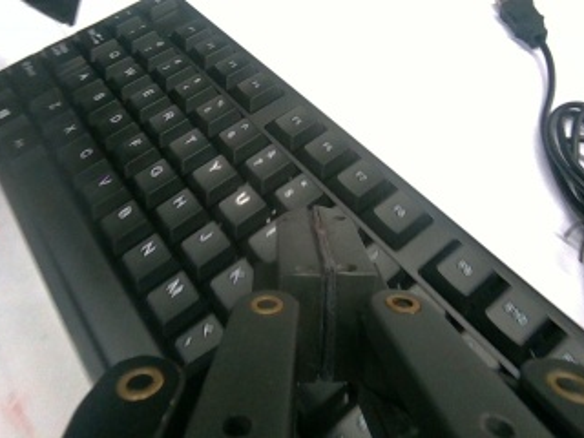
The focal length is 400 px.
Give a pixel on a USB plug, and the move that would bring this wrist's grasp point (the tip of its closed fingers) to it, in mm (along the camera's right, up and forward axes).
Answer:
(521, 20), offset (121, 115, 108)

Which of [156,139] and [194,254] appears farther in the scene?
[156,139]

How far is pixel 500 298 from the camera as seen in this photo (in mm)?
124

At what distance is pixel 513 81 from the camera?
0.205 meters

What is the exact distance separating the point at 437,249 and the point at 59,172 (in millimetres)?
151

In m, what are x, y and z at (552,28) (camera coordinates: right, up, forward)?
(0.145, 0.107, 0.226)

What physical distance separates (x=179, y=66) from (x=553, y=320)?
0.587 feet

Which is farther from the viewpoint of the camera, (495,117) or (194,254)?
(495,117)

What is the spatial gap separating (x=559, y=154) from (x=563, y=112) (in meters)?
0.025

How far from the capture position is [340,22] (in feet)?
0.762

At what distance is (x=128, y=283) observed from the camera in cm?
13.6

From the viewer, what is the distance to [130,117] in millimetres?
171

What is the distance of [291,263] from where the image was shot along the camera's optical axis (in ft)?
0.267

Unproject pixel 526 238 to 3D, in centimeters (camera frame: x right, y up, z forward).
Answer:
(9.2, -0.8, 16.0)

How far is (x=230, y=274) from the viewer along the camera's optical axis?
0.131 metres

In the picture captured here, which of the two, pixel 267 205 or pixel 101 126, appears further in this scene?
pixel 101 126

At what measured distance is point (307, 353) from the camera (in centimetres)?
7.8

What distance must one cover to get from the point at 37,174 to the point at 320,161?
0.116 metres
